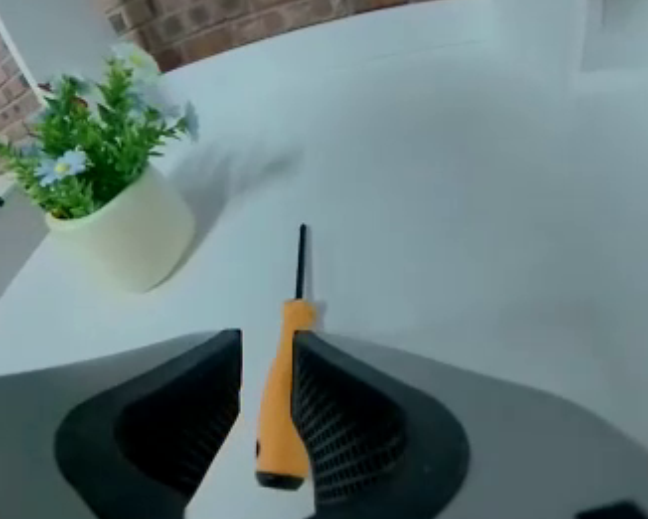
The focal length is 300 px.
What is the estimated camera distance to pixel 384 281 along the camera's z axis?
0.19 m

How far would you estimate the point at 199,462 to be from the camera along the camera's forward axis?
0.08 m

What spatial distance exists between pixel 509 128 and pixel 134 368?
0.34m

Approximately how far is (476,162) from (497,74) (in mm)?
200

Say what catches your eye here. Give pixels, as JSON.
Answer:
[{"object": "handle", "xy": [281, 388]}]

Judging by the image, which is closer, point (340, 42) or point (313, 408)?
point (313, 408)

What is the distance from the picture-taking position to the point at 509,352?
15.3 cm

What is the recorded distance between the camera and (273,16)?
0.45 meters

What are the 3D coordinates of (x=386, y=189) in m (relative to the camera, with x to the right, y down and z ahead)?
(0.052, -0.056, 0.242)

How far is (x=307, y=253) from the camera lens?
218 mm

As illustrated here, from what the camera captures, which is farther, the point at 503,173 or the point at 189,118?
the point at 503,173

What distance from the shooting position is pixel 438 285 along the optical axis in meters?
0.18

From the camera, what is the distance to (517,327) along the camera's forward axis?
16.0 centimetres

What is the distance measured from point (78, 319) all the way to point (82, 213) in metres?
0.10

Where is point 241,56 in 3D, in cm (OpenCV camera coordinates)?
(-14.2, -36.5, 44.4)

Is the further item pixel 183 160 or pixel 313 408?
pixel 183 160

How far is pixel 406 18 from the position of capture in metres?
0.40

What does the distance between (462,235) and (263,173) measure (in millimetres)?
192
